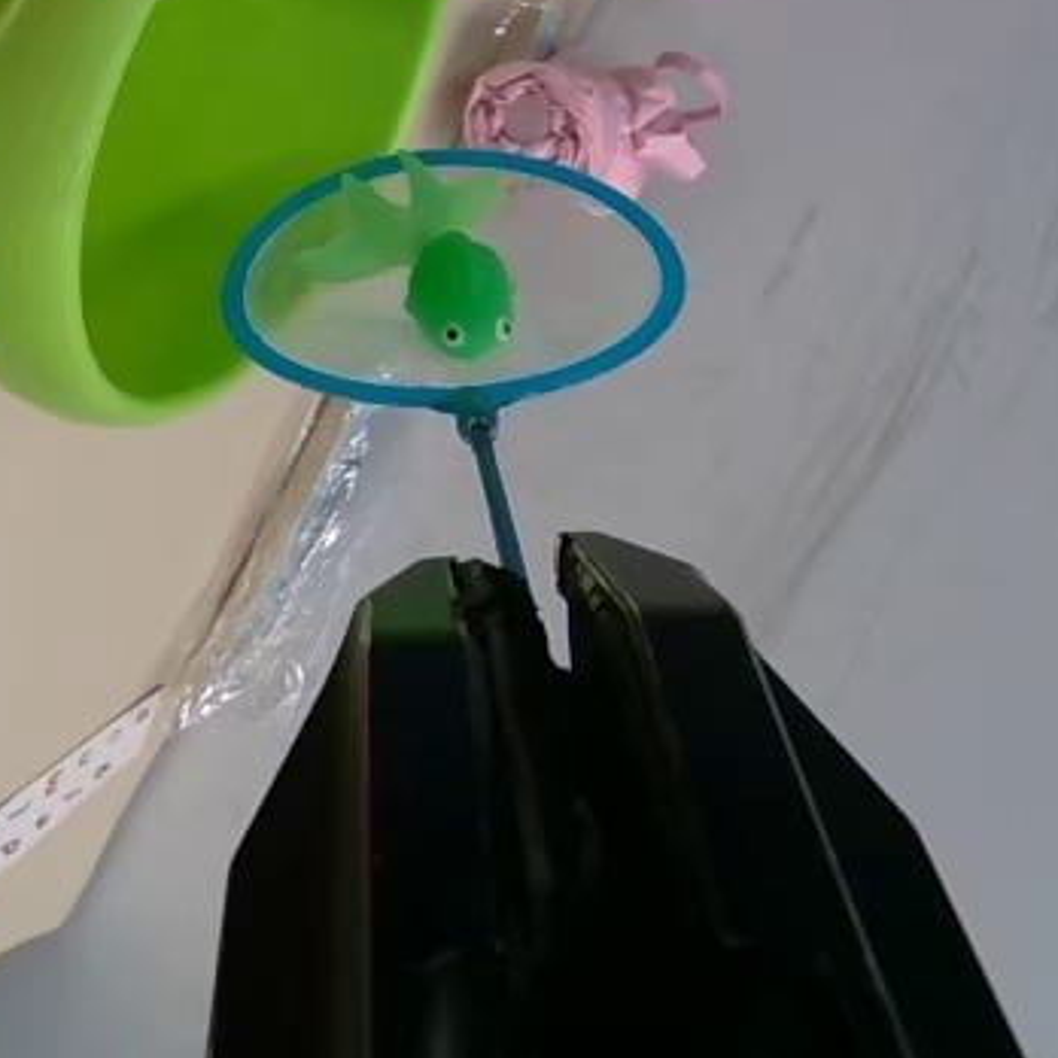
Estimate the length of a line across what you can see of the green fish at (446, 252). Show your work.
Actual size ≈ 3.4 cm
Edge pixels: (339, 194), (513, 288)
Size in the image = √((513 - 339)² + (288 - 194)²) = 198 px
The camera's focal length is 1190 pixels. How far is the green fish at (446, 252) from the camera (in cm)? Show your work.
Depth = focal length · actual size / size in the image = 1190 · 3.4 / 198 = 20.4 cm
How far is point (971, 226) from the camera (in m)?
0.651
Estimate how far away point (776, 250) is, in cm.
66.9
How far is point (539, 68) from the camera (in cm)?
55.6
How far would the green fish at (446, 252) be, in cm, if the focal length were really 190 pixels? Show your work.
Depth = focal length · actual size / size in the image = 190 · 3.4 / 198 = 3.3 cm
